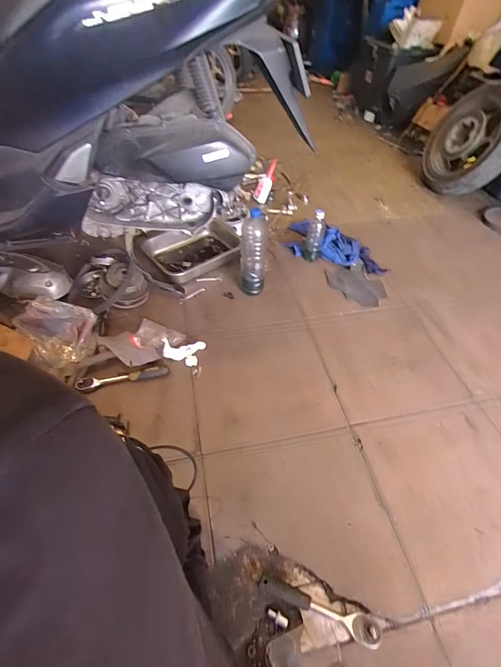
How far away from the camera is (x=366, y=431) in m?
0.879

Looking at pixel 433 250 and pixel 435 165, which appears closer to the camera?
pixel 433 250

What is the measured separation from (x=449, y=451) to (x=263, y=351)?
0.583m

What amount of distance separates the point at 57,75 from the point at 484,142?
1803 mm

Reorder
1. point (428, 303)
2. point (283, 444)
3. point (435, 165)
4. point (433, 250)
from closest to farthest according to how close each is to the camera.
point (283, 444)
point (428, 303)
point (433, 250)
point (435, 165)

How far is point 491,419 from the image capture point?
3.062ft

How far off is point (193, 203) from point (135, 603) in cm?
111.0

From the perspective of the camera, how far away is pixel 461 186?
5.260 feet

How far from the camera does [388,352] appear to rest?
41.76 inches

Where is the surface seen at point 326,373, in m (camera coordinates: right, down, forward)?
(0.233, 0.122, 1.019)

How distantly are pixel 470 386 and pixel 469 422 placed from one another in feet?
0.393

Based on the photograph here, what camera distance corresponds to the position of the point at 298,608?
0.633m

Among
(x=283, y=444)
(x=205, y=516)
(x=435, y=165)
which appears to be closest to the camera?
(x=205, y=516)

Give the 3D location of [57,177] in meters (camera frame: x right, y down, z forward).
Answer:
(-0.475, -0.385, 0.820)

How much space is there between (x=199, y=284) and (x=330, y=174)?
3.536 ft

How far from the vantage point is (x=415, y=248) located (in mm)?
1442

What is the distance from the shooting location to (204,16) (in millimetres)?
694

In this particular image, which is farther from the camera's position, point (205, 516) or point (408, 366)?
point (408, 366)

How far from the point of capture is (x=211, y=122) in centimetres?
87.0

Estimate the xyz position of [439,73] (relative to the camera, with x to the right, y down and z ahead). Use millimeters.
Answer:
(1160, -1598, 2040)

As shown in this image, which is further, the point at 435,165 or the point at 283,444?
the point at 435,165

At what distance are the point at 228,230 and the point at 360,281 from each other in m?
0.575

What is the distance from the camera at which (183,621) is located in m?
0.117
